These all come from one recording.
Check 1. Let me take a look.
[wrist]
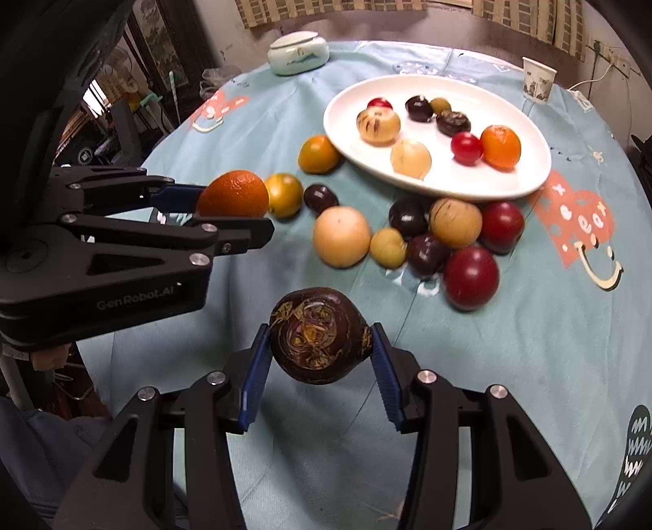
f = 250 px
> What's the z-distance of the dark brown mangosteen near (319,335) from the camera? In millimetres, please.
Roughly 101 mm from the viewpoint.
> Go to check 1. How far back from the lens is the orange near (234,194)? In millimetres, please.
124 mm, roughly.
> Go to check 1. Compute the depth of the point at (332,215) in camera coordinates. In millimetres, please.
It's about 177 mm away.
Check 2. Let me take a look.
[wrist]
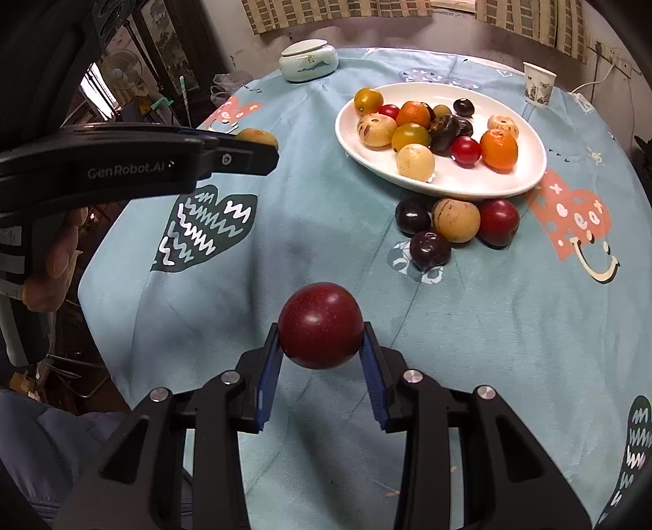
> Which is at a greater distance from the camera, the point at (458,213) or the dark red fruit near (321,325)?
The point at (458,213).
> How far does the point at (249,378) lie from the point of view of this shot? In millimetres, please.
It's 79 mm away.
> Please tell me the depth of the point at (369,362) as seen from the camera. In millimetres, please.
It's 96 mm away.
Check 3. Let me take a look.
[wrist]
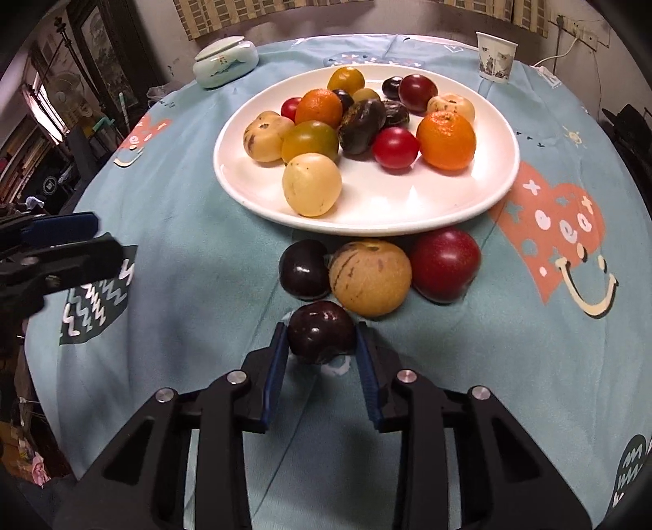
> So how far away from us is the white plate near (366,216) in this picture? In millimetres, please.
Approximately 153 mm.
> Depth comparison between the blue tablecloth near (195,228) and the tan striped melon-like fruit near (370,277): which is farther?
It's the blue tablecloth.
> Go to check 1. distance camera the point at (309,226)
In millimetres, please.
Roughly 211 mm.
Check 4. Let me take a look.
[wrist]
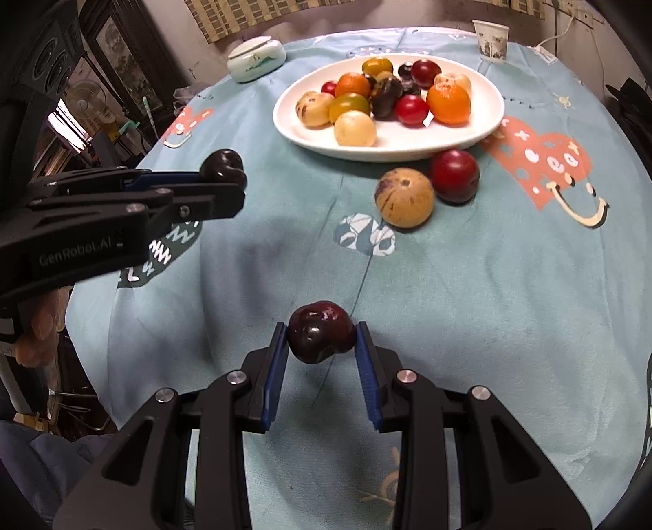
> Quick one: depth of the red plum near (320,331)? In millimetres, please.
I'd say 110 mm.
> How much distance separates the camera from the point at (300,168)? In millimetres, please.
231 mm from the camera.
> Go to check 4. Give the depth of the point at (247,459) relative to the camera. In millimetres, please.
124 mm, roughly.
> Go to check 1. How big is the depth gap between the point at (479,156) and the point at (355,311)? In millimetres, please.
Looks like 77 mm.
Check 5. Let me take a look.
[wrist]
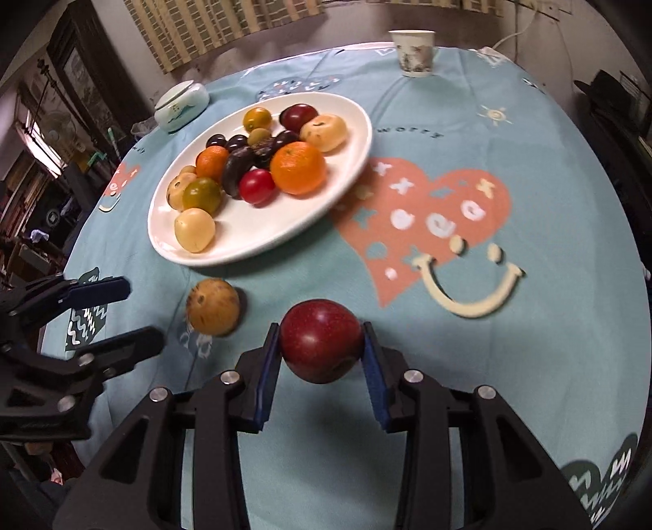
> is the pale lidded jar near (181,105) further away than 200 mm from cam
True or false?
true
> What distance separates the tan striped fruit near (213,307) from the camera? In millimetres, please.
The tan striped fruit near (213,307) sits about 155 mm away.
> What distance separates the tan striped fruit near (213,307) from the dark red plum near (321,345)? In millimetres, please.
It's about 93 mm.
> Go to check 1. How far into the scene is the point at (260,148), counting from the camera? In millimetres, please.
Maybe 284 mm.
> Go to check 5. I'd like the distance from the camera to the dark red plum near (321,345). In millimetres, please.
Approximately 97 mm.
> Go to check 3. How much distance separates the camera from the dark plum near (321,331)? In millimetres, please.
It's 111 mm away.
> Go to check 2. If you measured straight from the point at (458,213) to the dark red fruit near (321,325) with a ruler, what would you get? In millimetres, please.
About 135 mm, straight-line.
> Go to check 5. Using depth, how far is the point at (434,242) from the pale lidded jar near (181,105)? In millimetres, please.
Roughly 544 mm.
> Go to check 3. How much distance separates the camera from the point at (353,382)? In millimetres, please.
That's 119 mm.
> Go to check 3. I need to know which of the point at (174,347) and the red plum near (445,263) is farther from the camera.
The point at (174,347) is further away.
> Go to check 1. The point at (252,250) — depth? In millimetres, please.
The point at (252,250) sits about 209 mm away.
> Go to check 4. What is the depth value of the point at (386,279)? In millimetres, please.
The depth is 159 mm.
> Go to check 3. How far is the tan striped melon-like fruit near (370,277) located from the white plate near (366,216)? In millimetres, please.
That's roughly 57 mm.
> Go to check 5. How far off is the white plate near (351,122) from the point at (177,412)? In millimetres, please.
~260 mm
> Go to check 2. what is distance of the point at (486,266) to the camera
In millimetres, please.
173 mm or so.
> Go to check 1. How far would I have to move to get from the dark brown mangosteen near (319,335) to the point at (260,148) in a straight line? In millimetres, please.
roughly 266 mm
